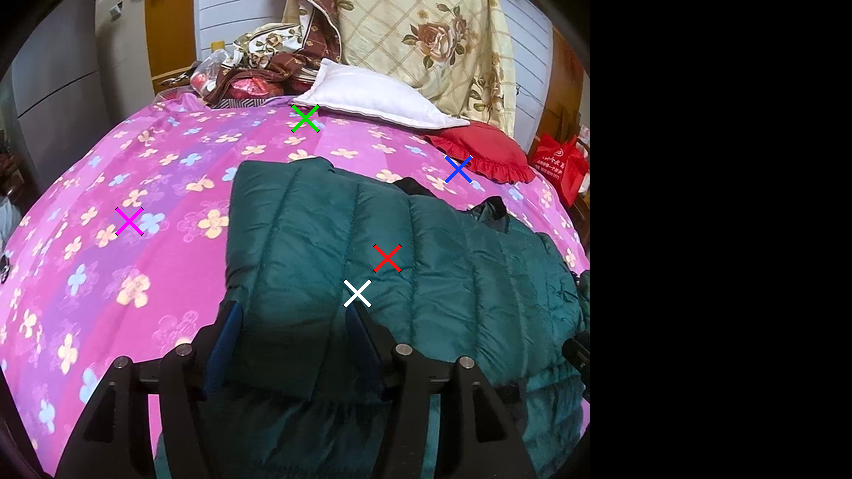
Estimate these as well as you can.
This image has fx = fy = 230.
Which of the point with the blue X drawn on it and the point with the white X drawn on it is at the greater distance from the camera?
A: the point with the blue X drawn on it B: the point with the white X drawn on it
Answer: A
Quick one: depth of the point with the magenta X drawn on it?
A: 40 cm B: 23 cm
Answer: B
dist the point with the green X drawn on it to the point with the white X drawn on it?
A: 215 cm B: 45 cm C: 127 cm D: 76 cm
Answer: B
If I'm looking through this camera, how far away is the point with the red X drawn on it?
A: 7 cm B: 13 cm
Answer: B
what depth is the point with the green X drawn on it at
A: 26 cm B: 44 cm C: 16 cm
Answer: B
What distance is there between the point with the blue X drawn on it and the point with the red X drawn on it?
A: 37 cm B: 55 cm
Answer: A
